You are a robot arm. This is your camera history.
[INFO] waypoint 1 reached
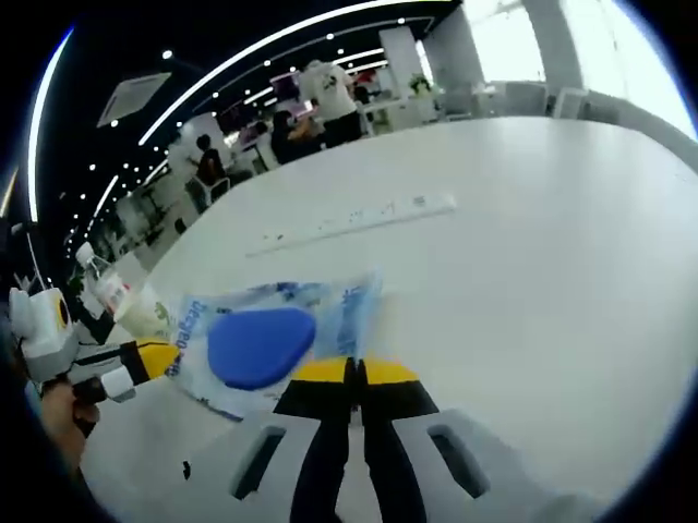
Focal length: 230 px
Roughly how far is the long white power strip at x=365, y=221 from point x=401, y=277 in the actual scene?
108 millimeters
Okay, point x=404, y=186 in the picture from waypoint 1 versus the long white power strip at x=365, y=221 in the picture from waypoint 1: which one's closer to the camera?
the long white power strip at x=365, y=221 in the picture from waypoint 1
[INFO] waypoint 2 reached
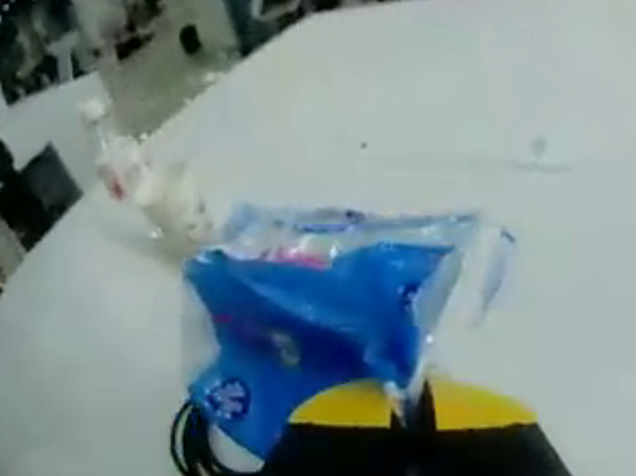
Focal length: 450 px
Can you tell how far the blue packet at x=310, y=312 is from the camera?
132 millimeters
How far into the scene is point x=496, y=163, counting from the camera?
396 millimeters
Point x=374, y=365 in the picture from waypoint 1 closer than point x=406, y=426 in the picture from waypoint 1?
no
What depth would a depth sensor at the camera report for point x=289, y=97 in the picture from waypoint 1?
2371 millimeters
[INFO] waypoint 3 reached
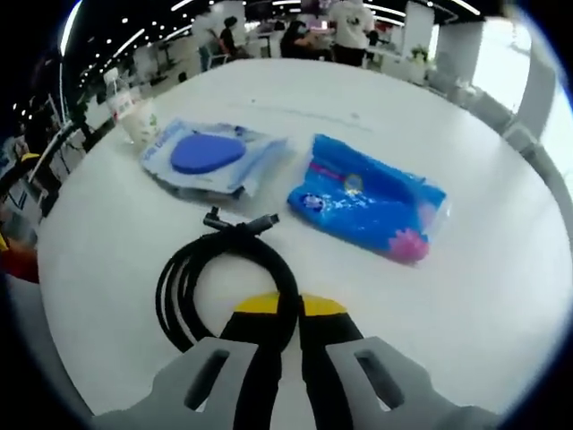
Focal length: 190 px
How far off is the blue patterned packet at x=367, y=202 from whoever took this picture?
154 millimeters
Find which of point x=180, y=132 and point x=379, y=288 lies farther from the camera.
point x=180, y=132
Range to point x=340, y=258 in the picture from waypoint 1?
233 millimeters
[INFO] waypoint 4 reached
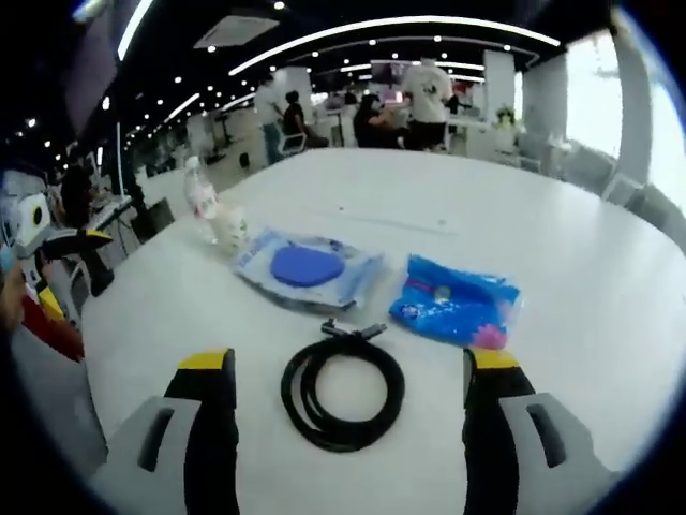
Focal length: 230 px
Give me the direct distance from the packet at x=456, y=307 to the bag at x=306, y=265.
193 millimeters
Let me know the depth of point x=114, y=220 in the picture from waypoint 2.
611 millimeters
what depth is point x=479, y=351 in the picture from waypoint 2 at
271 millimeters
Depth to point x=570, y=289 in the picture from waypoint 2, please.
272 millimeters
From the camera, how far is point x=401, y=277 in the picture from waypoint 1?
187 millimeters
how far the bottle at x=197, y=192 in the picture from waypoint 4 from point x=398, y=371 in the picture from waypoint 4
417 millimeters
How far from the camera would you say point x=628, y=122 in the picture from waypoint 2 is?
361 millimeters
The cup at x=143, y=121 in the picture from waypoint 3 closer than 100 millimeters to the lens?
no
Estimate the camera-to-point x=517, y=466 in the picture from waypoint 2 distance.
71 millimeters
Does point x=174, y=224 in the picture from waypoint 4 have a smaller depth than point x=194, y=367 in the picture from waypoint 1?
no
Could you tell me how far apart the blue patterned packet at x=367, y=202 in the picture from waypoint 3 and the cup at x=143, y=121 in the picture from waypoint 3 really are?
332 millimeters
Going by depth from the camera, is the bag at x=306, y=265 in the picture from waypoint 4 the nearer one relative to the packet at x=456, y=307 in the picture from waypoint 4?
no
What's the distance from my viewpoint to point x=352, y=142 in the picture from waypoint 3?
232 millimeters
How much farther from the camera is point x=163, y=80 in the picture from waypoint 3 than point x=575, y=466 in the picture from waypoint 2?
2737 millimeters
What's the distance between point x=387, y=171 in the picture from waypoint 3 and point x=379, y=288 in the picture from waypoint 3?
97 millimeters
